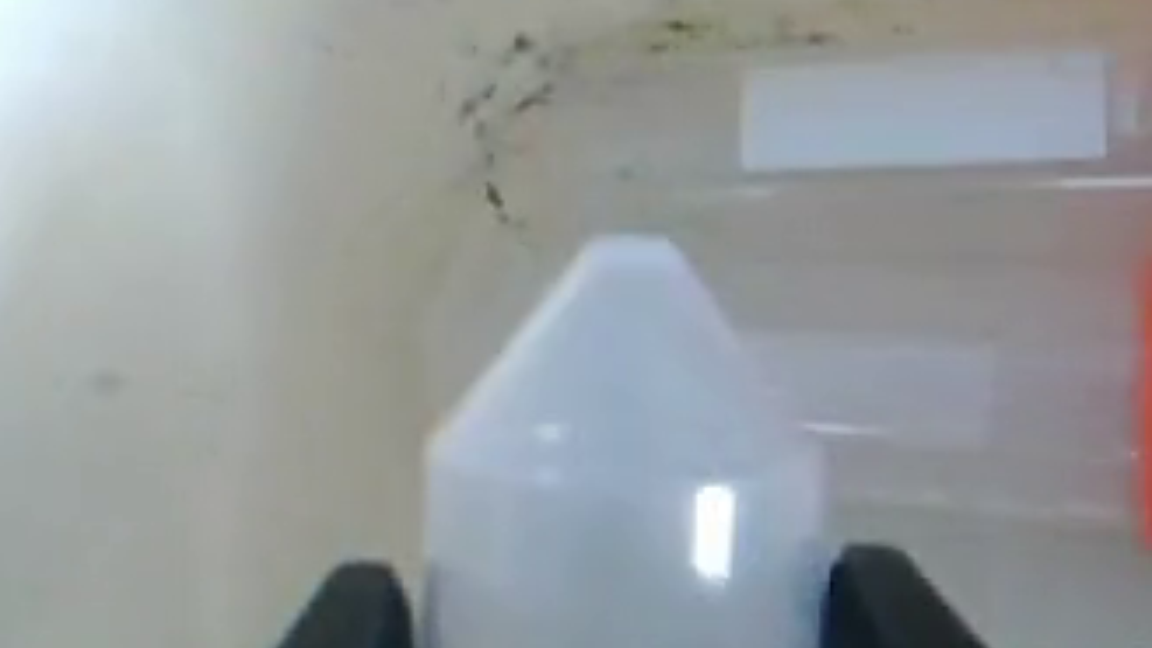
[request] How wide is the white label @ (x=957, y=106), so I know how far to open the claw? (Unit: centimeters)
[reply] About 1.5 cm.
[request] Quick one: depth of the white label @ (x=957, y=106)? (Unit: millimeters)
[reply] About 230 mm.
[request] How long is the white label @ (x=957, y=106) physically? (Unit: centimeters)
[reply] About 4.8 cm.
